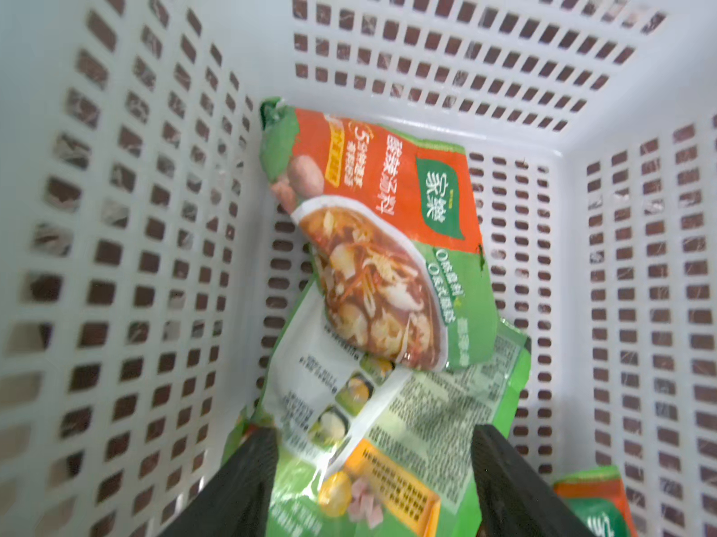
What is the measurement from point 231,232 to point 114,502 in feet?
0.329

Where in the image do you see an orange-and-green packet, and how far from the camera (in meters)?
[377,242], 0.145 meters

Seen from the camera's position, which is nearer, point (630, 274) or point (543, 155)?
point (630, 274)

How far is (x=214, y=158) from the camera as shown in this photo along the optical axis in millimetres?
137

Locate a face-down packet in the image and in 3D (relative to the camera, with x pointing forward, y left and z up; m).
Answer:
(362, 418), at (0.141, -0.002, -0.066)

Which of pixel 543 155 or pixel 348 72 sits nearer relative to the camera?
pixel 348 72

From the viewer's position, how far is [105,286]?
0.312ft

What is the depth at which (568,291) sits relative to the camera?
0.173 metres

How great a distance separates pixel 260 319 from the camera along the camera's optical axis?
0.512 ft

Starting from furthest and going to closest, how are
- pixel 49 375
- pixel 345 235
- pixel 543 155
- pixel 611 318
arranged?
pixel 543 155 → pixel 611 318 → pixel 345 235 → pixel 49 375

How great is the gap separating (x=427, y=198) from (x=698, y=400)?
0.146m

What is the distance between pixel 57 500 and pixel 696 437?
22.6 centimetres

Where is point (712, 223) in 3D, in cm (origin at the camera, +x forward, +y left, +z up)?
(11.8, -14.8, 1.8)

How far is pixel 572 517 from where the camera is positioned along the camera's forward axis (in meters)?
0.058

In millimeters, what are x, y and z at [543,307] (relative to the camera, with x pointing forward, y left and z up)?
(181, -115, -23)

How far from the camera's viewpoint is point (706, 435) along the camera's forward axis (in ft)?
0.387

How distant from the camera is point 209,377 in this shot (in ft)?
0.462

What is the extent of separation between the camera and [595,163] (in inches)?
6.38

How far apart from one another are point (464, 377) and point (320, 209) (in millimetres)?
109
